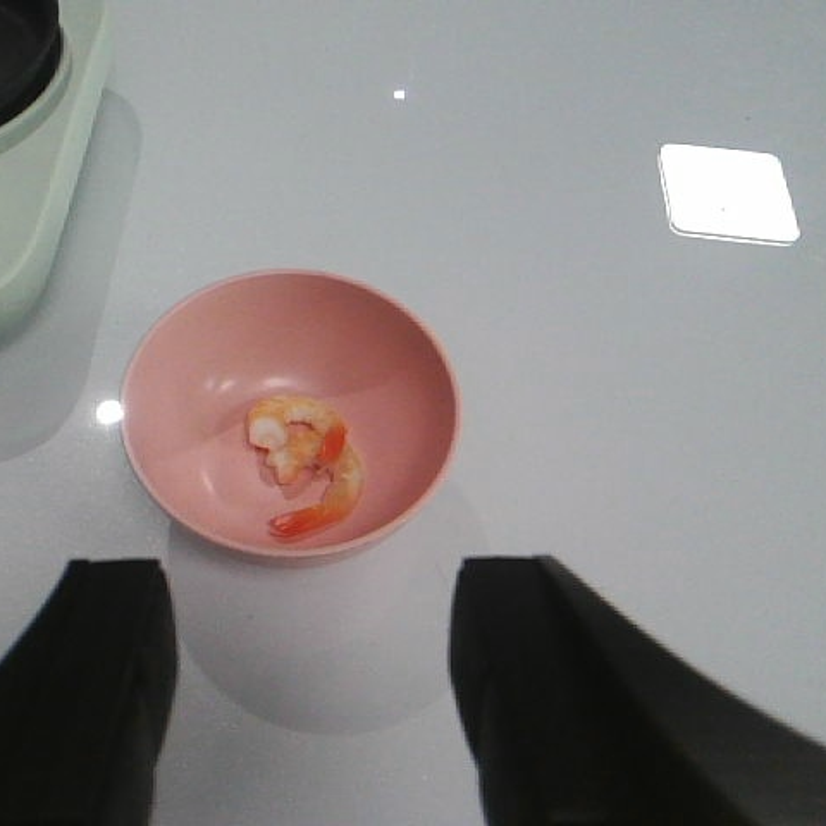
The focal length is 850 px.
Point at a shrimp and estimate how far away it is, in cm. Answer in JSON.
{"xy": [341, 494], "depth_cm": 35.6}
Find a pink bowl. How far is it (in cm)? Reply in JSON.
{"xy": [253, 336], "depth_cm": 37.9}
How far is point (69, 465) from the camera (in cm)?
38.3
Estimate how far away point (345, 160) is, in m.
0.498
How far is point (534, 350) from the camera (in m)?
0.424
